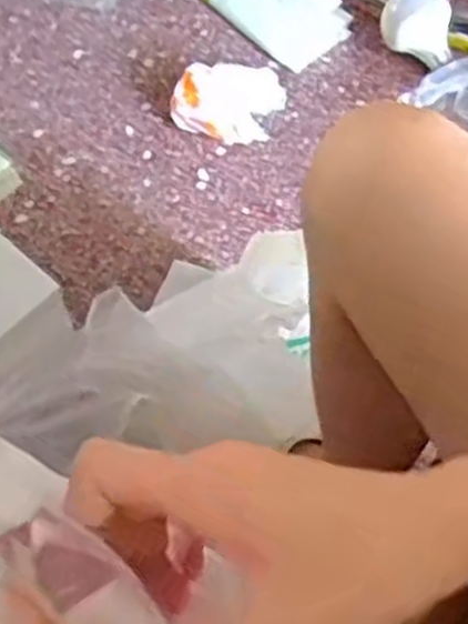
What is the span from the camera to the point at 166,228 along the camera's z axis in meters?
1.06

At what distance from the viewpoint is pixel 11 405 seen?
0.59m

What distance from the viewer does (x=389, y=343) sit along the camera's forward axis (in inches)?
18.13

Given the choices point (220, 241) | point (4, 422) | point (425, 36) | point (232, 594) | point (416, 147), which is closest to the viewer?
point (232, 594)

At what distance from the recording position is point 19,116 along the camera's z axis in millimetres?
1152

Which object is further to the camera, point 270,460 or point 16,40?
point 16,40

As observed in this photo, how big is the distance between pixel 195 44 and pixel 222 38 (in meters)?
0.04

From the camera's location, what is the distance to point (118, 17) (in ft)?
4.09

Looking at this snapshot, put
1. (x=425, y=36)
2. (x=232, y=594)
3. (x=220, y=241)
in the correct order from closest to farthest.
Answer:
(x=232, y=594), (x=220, y=241), (x=425, y=36)

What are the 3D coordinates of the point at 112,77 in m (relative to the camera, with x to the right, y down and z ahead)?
(-0.169, -0.327, 1.199)

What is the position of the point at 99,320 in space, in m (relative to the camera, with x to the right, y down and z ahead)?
(-0.101, 0.006, 0.650)

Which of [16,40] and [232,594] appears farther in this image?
[16,40]

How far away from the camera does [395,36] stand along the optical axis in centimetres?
121.4

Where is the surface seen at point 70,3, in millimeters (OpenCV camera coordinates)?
(-238, -450, 1261)

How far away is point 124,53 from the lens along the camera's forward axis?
1222 millimetres

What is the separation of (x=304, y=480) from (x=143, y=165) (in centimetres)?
86.8

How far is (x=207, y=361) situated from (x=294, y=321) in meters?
0.09

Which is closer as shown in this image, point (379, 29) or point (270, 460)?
point (270, 460)

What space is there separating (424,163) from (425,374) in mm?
117

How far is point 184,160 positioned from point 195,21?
267mm

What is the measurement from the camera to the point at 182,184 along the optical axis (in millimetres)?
1103

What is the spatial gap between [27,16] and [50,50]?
0.08 m

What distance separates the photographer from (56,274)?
3.430ft
